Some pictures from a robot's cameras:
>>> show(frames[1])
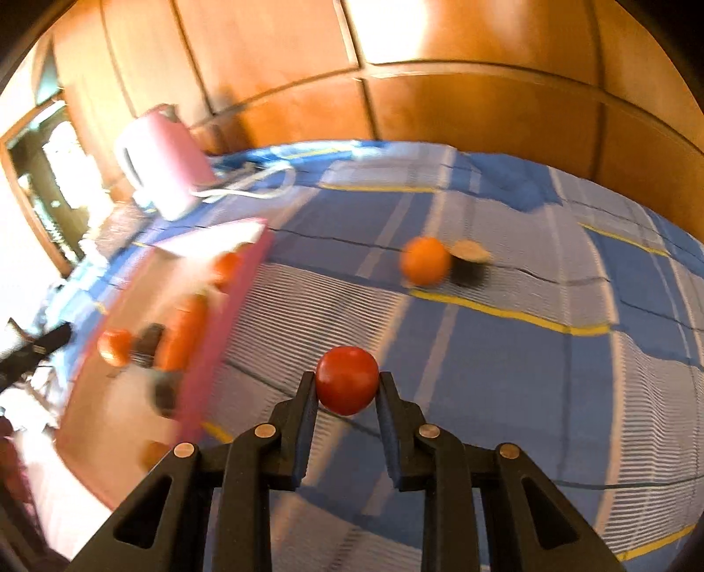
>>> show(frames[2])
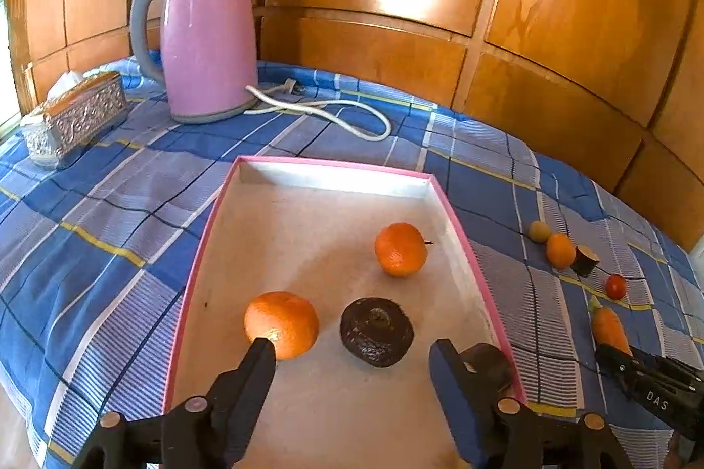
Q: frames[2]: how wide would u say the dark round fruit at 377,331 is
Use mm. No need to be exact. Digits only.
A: 43
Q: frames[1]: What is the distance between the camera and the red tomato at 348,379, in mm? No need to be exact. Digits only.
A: 106
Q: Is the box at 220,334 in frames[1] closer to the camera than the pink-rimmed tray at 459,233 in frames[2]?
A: Yes.
